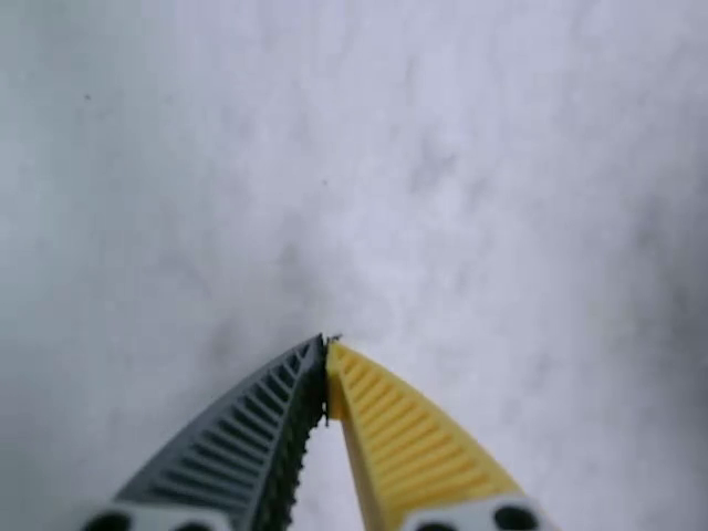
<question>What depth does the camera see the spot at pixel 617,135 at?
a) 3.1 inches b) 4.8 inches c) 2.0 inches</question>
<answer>b</answer>
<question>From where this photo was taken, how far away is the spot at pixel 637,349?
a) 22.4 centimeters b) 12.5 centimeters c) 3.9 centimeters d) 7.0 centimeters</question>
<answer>b</answer>
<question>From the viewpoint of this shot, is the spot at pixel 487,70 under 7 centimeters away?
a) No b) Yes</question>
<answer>a</answer>
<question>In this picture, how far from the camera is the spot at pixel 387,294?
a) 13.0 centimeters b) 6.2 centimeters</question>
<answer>a</answer>
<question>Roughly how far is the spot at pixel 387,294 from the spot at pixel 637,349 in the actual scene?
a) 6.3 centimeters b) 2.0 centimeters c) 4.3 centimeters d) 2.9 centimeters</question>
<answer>a</answer>
